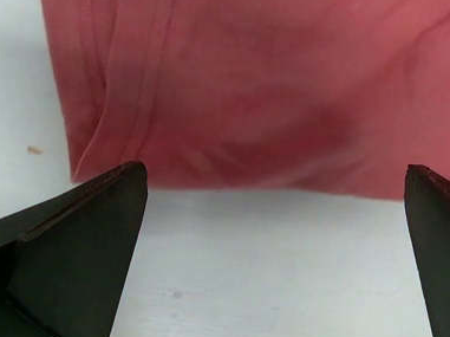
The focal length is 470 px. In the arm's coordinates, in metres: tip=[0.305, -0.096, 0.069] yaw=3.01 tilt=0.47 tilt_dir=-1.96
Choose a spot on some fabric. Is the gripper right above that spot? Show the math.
Fabric: pixel (324, 13)
Going straight down, the gripper lands at: (262, 107)
Offset right in the image ~ 0.026 m
Offset up in the image ~ 0.040 m
Image right, in the arm's axes = (cos(yaw), sin(yaw)) = (cos(3.01), sin(3.01)) = (-0.991, 0.131)
Image up, in the arm's axes = (-sin(yaw), cos(yaw)) = (-0.131, -0.991)
Move = offset right * image right + offset up * image up = 0.026 * (-0.991, 0.131) + 0.040 * (-0.131, -0.991) = (-0.031, -0.036) m
New position = tip + move = (0.305, -0.096) + (-0.031, -0.036) = (0.274, -0.132) m
Length of the move = sqrt((-0.031)**2 + (-0.036)**2) = 0.048 m
Lined up (within 0.02 m)? 0.048 >= 0.02, so no
